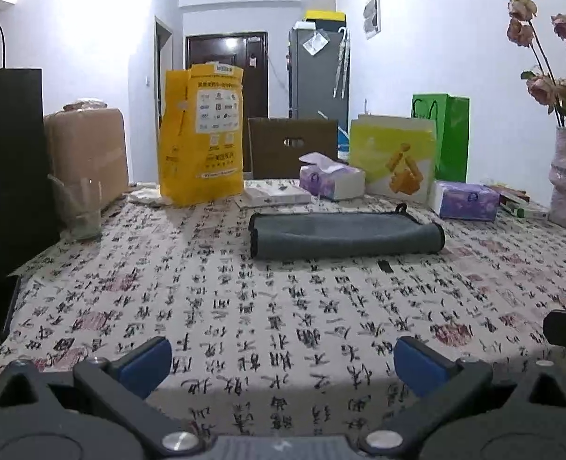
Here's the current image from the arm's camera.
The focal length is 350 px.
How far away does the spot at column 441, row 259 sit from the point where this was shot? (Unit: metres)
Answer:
0.48
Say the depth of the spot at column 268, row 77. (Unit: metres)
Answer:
4.75
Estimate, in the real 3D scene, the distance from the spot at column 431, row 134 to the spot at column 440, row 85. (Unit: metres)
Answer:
1.00
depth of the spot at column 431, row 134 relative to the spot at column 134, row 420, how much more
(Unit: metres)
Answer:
0.66
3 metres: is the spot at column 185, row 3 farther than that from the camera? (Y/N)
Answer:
Y
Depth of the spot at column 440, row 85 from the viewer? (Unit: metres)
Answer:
1.48
